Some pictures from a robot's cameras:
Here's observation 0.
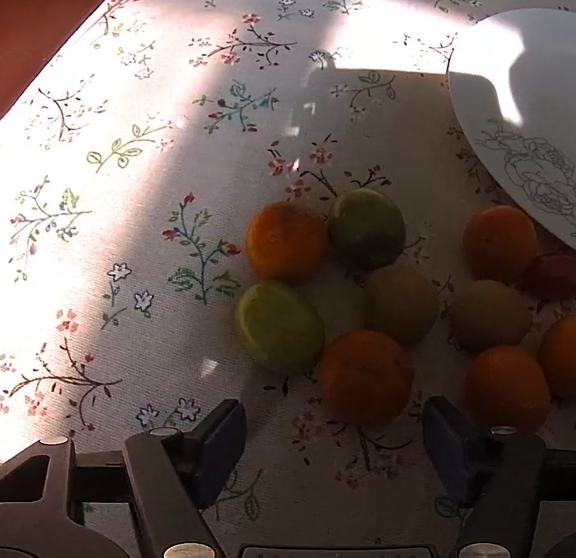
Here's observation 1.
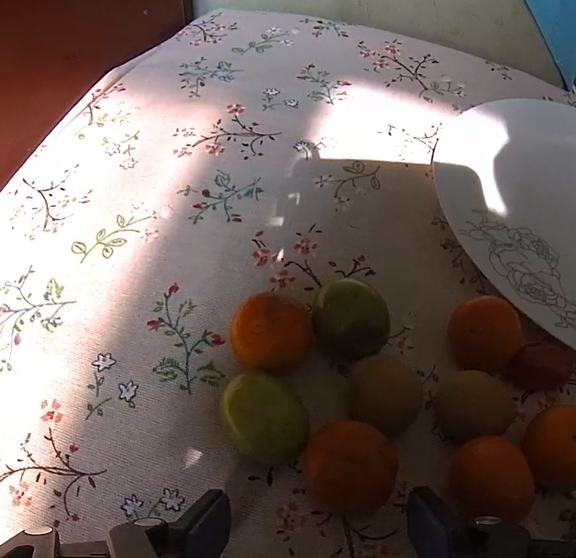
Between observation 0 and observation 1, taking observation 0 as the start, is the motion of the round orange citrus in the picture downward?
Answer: yes
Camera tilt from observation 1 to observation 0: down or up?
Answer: down
